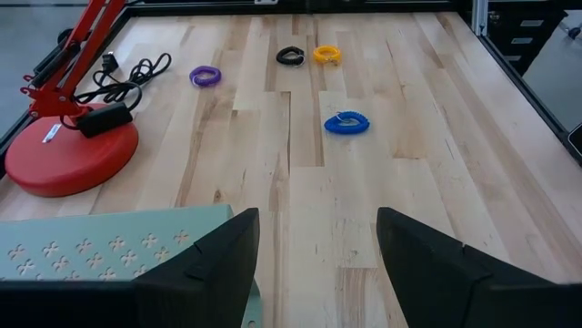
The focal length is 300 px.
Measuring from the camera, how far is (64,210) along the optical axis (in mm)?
333

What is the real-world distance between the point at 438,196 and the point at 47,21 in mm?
3695

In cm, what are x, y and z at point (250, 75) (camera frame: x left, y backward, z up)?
(7.3, -49.9, 15.5)

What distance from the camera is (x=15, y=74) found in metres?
2.186

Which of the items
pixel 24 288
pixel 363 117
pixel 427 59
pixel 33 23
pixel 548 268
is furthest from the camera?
pixel 33 23

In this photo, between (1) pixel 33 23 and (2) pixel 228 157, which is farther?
(1) pixel 33 23

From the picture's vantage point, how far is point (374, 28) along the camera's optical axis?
601mm

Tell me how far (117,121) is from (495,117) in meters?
0.523

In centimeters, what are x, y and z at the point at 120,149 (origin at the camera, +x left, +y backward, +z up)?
(21.8, -36.9, 2.1)

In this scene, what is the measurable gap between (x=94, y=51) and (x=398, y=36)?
514 mm

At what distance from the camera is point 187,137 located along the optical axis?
40.8 cm

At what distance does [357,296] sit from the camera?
0.270 metres

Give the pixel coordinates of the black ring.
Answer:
(289, 55)

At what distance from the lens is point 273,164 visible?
1.226 feet

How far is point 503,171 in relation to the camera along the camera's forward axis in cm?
35.9

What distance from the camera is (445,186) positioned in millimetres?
347

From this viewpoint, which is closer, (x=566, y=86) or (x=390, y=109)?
(x=390, y=109)

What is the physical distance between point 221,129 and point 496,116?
1.307 ft
